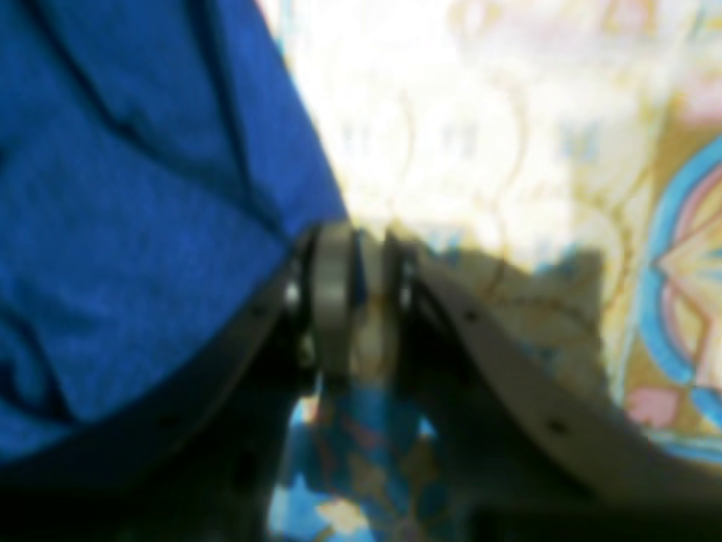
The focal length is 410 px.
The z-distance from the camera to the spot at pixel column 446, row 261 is 4.3 in.
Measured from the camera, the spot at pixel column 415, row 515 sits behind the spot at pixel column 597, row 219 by 1.1 in.
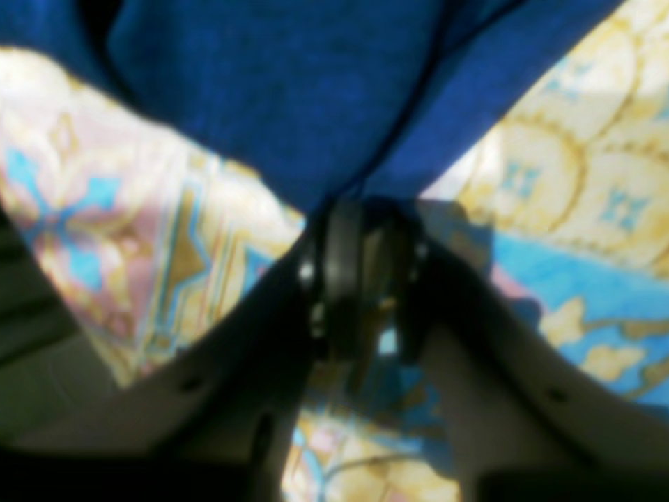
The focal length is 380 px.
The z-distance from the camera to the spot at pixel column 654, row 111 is 3.5 in.
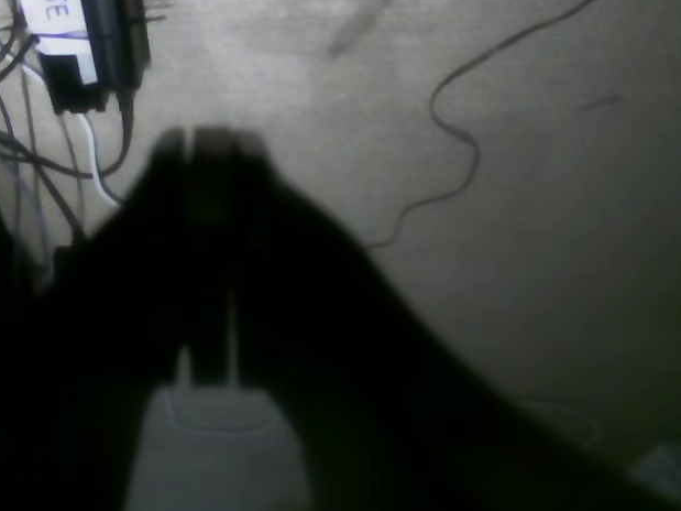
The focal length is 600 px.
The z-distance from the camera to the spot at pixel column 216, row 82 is 28.1 in.
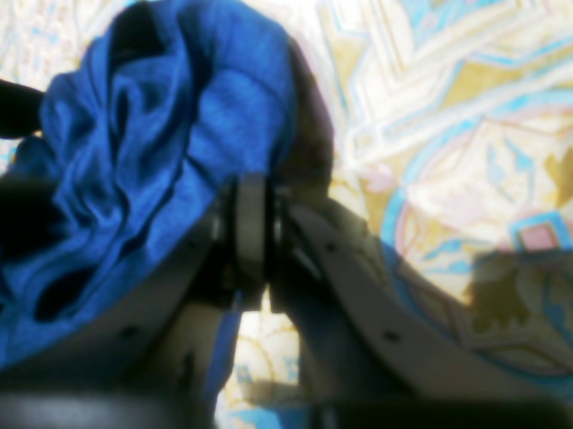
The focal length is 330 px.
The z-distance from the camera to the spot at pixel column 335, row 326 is 2.9 in.
